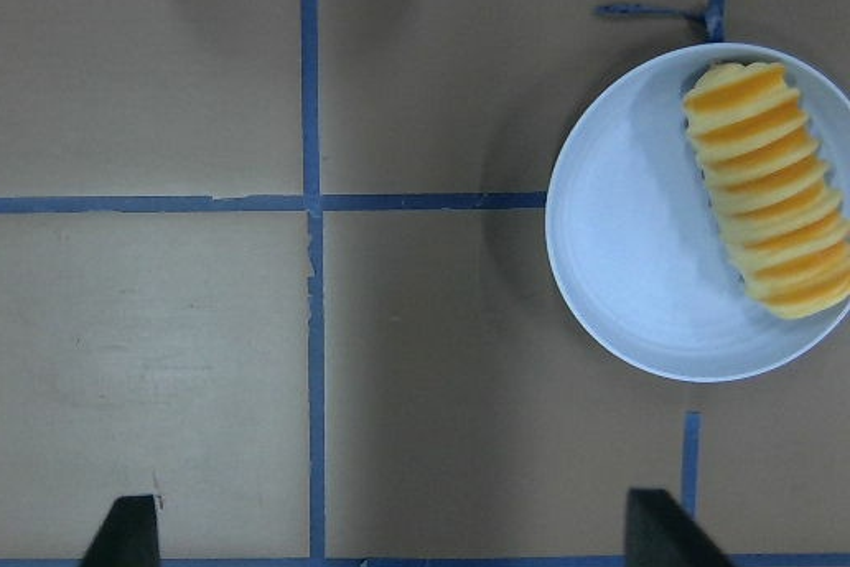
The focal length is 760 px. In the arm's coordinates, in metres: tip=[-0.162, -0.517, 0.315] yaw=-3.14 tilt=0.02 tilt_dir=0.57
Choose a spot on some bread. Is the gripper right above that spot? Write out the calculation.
Bread: at (771, 188)
Spot straight below the gripper: (354, 266)
Gap right in the picture: about 0.231 m
Gap up in the picture: about 0.051 m
Picture right, in the arm's axes = (cos(yaw), sin(yaw)) = (cos(-3.14), sin(-3.14)) = (-1.000, -0.002)
Picture up, in the arm's axes = (-sin(yaw), cos(yaw)) = (0.002, -1.000)
Move = gap right * picture right + gap up * picture up = 0.231 * (-1.000, -0.002) + 0.051 * (0.002, -1.000) = (-0.231, -0.051) m
New position = tip + move = (-0.162, -0.517) + (-0.231, -0.051) = (-0.393, -0.568) m
Length of the move = sqrt((-0.231)^2 + (-0.051)^2) = 0.237 m
Lined up (within 0.02 m)? 0.237 >= 0.02, so no
